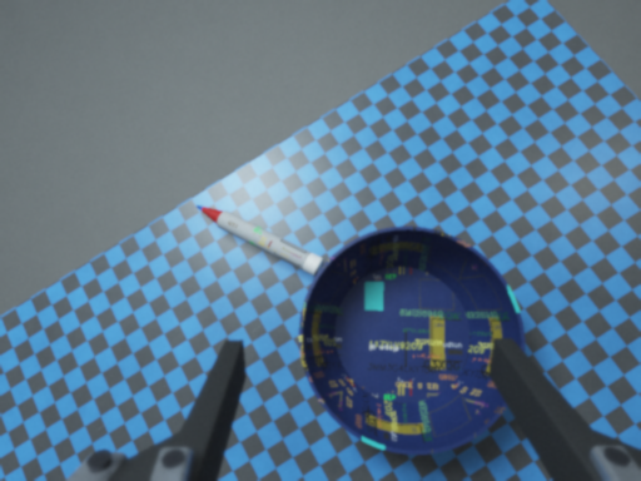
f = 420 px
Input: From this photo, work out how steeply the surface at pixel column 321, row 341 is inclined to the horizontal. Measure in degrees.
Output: Approximately 65 degrees
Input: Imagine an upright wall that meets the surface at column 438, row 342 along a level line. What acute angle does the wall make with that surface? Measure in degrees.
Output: Approximately 90 degrees
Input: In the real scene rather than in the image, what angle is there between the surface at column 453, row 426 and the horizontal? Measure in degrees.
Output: Approximately 77 degrees
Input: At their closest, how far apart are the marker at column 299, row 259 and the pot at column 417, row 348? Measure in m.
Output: Approximately 0.020 meters
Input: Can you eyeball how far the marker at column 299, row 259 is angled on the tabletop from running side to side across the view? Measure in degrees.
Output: Approximately 27 degrees
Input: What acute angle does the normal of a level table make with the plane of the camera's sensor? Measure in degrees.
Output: Approximately 77 degrees
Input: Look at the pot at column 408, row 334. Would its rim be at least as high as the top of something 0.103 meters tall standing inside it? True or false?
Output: False
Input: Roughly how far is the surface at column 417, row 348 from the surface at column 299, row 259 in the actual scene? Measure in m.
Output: Approximately 0.129 meters
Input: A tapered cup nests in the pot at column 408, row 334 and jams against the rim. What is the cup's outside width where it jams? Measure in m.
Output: Approximately 0.158 meters
